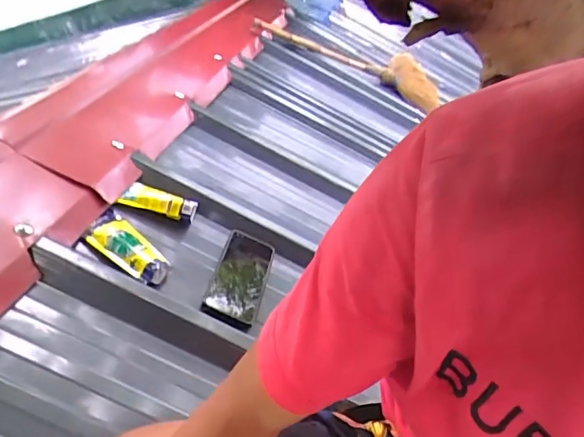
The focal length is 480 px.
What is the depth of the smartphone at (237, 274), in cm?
75.1
